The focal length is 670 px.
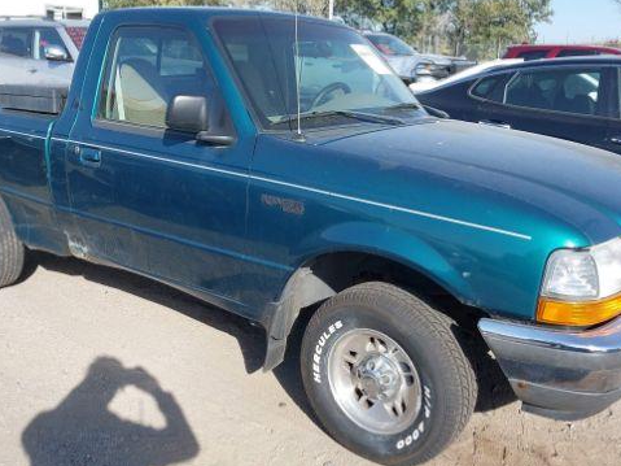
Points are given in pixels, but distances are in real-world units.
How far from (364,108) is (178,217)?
1195 mm

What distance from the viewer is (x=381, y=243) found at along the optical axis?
2.75 metres

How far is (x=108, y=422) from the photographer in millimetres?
3331

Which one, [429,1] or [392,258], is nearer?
[392,258]

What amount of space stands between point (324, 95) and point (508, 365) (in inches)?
68.5

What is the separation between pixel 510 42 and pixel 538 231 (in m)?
40.2

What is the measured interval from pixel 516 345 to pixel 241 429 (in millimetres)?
1459

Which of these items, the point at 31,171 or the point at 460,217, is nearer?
the point at 460,217

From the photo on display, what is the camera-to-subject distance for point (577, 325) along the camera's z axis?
8.30 feet

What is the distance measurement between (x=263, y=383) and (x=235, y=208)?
3.60 ft

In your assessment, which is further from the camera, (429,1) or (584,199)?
(429,1)

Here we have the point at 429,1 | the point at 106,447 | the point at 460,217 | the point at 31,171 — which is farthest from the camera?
the point at 429,1

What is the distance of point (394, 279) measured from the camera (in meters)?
3.12

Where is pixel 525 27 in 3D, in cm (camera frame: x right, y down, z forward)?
(1278, -1217, 4001)

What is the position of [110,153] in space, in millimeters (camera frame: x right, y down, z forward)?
(-1089, -432, 3667)

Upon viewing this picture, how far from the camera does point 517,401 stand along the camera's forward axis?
364 centimetres

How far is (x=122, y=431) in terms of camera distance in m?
3.26

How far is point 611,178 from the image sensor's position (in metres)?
3.00

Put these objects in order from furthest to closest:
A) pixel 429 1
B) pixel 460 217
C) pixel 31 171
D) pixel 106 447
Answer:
pixel 429 1
pixel 31 171
pixel 106 447
pixel 460 217

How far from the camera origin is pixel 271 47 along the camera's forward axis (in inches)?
139

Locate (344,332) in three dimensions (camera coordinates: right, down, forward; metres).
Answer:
(0.15, 0.45, 3.04)

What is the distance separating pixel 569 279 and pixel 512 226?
11.0 inches

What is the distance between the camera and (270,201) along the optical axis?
3.07 meters
